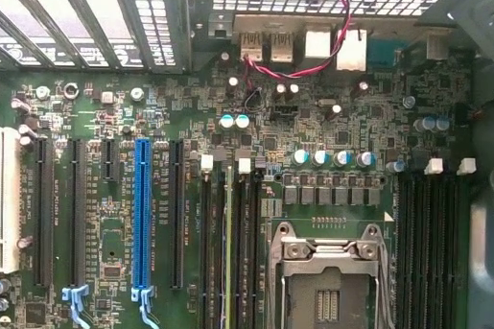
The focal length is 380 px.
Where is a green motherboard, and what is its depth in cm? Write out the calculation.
Pixel: (175, 222)
Opposite edges: (17, 255), (465, 237)
Apparent size = √((465 - 17)² + (255 - 237)²) = 448 px
Real size ≈ 28.9 cm
Depth = focal length · real size / apparent size = 380 · 28.9 / 448 = 24.5 cm
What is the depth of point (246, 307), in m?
0.24
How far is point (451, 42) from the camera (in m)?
0.23
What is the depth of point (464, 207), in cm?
24.3
